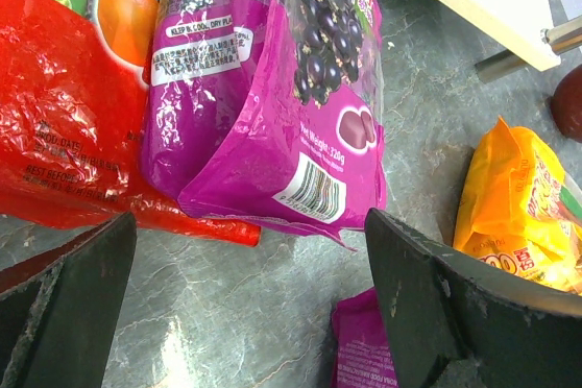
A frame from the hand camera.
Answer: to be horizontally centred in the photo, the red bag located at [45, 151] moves right.
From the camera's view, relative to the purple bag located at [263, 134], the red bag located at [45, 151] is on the left.
